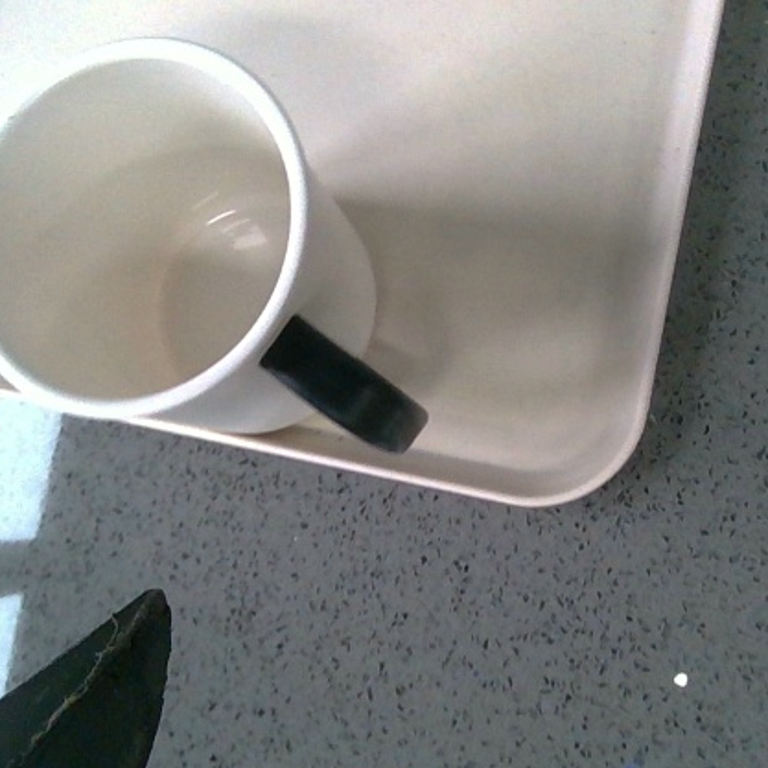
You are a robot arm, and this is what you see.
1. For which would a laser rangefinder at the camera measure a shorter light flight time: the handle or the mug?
the handle
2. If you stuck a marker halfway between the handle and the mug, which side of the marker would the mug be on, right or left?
left
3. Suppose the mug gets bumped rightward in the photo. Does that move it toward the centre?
yes
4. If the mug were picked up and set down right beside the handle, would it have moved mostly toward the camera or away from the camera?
toward the camera
